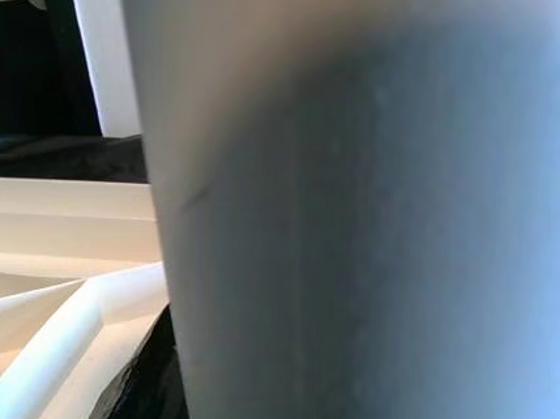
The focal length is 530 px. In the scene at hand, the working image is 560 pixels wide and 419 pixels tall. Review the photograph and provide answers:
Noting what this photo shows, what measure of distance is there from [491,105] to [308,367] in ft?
0.10

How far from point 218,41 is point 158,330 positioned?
4.2cm

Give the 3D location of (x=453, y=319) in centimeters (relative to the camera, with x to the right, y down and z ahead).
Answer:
(1.7, 1.1, 5.2)

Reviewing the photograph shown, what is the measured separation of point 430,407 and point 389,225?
21 millimetres

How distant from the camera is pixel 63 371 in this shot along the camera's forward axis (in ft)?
1.08

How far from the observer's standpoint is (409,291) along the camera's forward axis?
51mm

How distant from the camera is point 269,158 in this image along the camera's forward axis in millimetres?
50

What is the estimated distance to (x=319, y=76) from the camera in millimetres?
46

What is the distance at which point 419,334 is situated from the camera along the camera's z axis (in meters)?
0.05

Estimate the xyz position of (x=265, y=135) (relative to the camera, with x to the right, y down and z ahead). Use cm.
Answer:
(-0.1, -0.7, 4.9)

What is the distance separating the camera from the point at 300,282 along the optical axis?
52 millimetres

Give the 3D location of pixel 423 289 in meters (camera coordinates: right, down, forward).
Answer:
(0.014, 0.008, 0.051)

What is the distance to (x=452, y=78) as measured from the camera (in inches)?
1.79

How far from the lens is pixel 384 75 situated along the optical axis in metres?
0.04

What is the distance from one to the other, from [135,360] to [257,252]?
29 millimetres

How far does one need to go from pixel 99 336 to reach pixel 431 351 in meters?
0.35

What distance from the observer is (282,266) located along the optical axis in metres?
0.05
